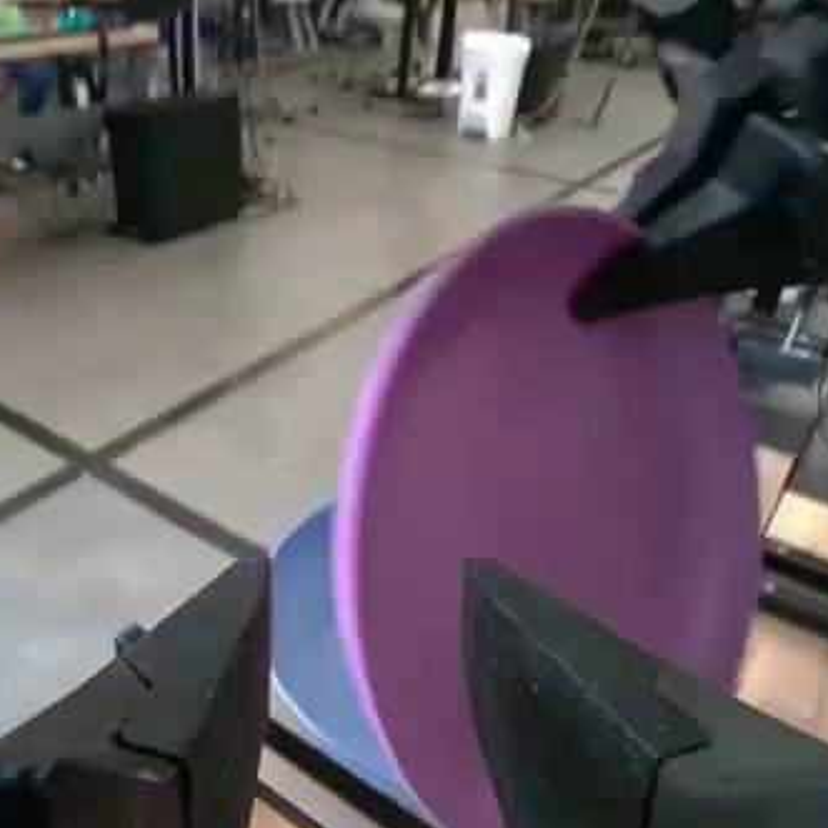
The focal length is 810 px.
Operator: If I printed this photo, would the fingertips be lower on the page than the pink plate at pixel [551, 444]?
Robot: yes
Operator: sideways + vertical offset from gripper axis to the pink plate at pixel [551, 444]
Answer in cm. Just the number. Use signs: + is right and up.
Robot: [7.2, -3.3]
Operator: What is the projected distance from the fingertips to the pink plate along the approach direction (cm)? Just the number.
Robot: 15.9
